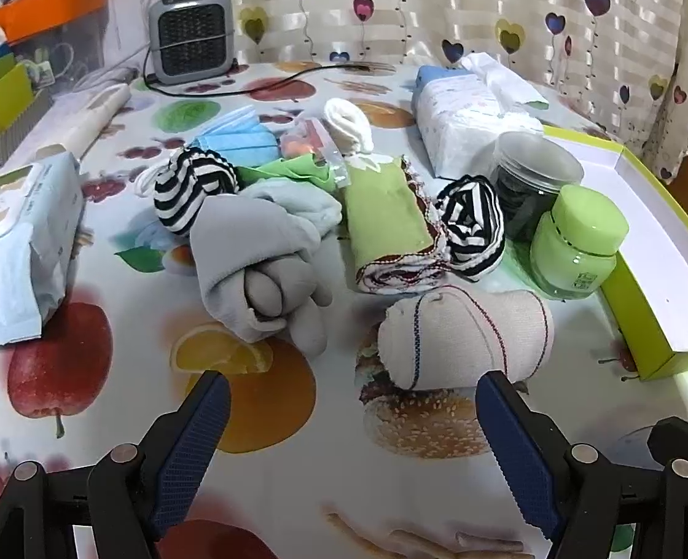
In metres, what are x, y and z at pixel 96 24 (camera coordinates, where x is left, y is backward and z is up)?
(0.493, -0.500, 0.500)

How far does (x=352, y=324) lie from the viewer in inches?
7.93

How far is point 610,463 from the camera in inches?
2.47

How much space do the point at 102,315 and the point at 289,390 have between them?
0.404 ft

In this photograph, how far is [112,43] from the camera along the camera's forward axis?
56.6 cm

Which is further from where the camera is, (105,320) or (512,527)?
(105,320)

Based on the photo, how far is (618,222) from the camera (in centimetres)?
18.4

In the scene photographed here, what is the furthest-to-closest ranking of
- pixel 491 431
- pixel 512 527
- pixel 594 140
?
1. pixel 594 140
2. pixel 512 527
3. pixel 491 431

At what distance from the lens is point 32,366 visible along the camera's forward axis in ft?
0.538

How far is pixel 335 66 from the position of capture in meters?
0.501

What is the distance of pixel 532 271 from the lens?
0.235m

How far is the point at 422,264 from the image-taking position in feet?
0.639

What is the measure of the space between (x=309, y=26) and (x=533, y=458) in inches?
26.97

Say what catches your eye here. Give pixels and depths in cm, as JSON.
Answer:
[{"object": "dark jar", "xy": [533, 179], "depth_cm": 21.7}, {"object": "rolled beige cloth", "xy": [465, 339], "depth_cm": 15.0}, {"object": "lime-lidded jar", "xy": [576, 241], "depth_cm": 18.9}, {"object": "small heater", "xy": [192, 32], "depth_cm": 40.0}, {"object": "tissue pack", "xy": [465, 121], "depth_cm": 25.8}, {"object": "grey knotted sock", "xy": [260, 262], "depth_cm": 16.8}]

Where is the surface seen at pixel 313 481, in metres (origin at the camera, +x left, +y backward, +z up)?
(0.013, -0.145, -0.086)

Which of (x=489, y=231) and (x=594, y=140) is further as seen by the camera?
(x=594, y=140)

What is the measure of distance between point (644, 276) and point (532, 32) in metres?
0.605

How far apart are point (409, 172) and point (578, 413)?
0.609 feet
